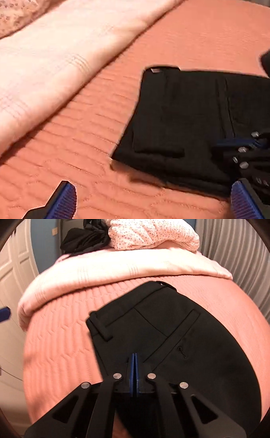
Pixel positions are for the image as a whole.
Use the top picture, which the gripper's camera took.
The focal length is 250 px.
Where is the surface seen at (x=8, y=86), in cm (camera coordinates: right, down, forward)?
(-18.0, -3.3, 31.9)

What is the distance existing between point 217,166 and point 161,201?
0.224 ft

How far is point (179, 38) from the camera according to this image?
1.910ft

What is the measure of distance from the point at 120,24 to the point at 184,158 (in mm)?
378

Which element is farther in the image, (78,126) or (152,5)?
(152,5)

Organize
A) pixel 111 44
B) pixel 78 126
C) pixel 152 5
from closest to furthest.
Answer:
1. pixel 78 126
2. pixel 111 44
3. pixel 152 5

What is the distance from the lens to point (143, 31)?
613 millimetres

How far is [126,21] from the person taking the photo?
55.4 centimetres

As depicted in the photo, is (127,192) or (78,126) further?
(78,126)

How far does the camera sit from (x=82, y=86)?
39.7cm

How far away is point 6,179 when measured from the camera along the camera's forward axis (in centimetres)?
24.9

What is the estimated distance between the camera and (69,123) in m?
0.327

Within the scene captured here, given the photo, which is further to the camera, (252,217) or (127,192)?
(127,192)

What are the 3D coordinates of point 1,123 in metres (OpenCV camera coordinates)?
(-0.161, 0.015, 0.267)

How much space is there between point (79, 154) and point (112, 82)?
0.163 metres

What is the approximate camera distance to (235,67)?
1.533 ft

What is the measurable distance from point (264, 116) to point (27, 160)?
312mm

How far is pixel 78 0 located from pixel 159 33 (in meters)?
0.323

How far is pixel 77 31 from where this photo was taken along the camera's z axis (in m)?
0.491

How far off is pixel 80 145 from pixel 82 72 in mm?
144

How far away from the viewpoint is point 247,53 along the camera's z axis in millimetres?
532

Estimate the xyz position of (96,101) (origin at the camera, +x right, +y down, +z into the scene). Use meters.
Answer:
(-0.057, -0.011, 0.366)

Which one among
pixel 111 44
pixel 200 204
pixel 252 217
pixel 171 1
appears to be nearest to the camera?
pixel 252 217
